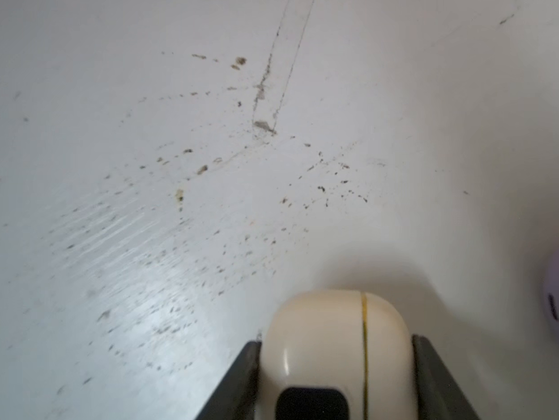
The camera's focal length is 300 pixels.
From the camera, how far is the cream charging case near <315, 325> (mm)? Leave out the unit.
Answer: 84
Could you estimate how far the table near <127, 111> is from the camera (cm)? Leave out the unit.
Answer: 14.5
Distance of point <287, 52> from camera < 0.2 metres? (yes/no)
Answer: yes
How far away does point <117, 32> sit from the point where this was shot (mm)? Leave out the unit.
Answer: 152
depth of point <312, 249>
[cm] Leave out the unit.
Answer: 12.4
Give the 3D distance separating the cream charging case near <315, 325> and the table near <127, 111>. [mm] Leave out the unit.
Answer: 120
